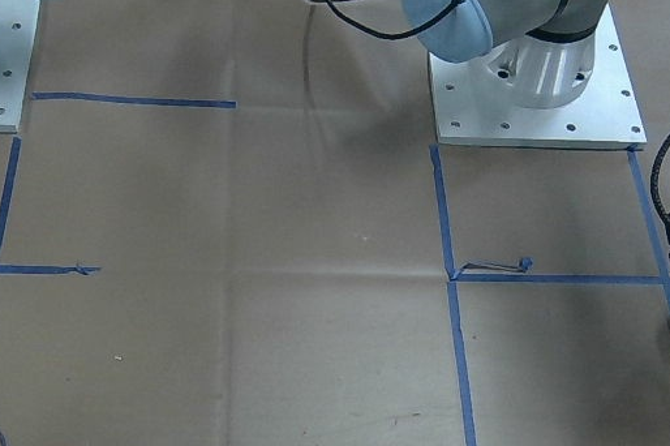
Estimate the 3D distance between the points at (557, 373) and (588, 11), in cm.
40.6
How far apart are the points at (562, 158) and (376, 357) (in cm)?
36.7
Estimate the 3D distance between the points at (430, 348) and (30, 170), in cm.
49.4
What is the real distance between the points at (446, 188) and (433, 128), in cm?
9.4
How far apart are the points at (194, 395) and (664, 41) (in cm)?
79.1
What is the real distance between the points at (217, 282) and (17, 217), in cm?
23.5
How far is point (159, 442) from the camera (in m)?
0.871
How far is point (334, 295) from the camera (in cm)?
95.9
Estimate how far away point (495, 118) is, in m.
1.088
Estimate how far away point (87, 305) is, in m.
0.945
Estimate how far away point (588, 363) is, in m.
0.940
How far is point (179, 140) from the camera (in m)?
1.060
